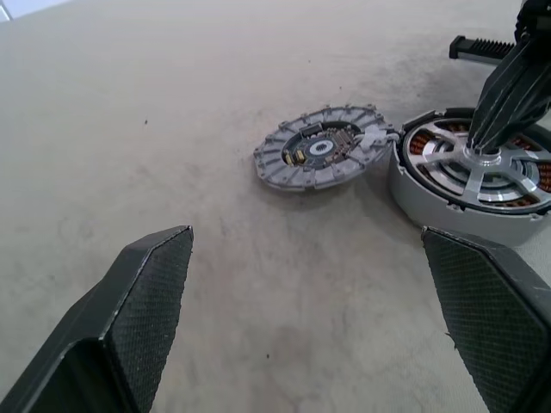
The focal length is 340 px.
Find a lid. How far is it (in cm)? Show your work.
Pixel: (320, 150)
Opposite edges: (257, 169), (391, 127)
Apparent size = sqrt((391 - 257)^2 + (169 - 127)^2) = 140 px
Real size: about 8.8 cm
Distance from the camera = focal length * real size / apparent size = 340 * 8.8 / 140 = 21.4 cm
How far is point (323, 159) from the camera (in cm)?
21.2
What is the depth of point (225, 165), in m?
0.25
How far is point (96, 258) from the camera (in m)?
0.20
